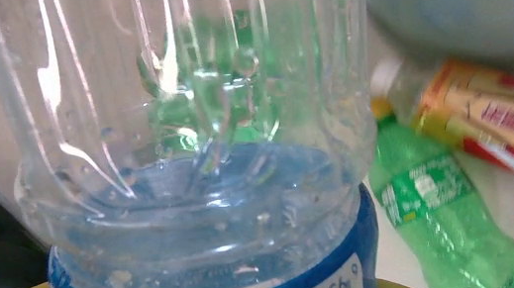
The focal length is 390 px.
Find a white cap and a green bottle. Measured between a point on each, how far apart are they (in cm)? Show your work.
White cap: at (384, 74), depth: about 29.5 cm
Green bottle: at (472, 265), depth: about 24.7 cm
Offset in the image plane: about 13.8 cm
Depth offset = 29.5 - 24.7 = 4.8 cm
Distance = sqrt(offset in the image plane^2 + depth offset^2) = sqrt(13.8^2 + 4.8^2) = 14.6 cm
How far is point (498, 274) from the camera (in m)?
0.243
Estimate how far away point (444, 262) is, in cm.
25.2
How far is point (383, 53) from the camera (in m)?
0.339
